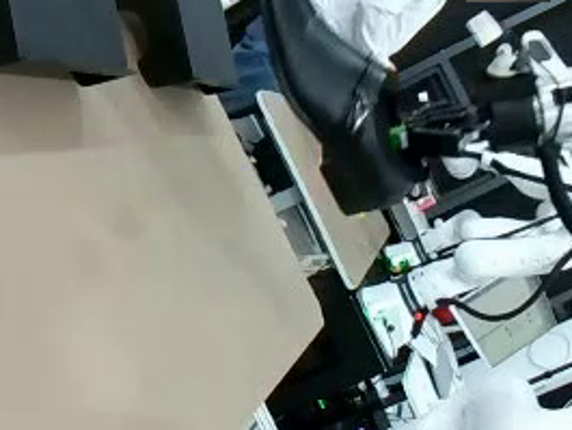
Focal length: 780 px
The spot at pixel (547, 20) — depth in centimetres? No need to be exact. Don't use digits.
Four hundred thirty-one centimetres
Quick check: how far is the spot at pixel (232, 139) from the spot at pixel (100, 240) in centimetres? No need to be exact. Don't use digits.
Fifty-four centimetres
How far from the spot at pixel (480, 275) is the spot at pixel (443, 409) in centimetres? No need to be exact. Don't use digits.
One hundred nineteen centimetres
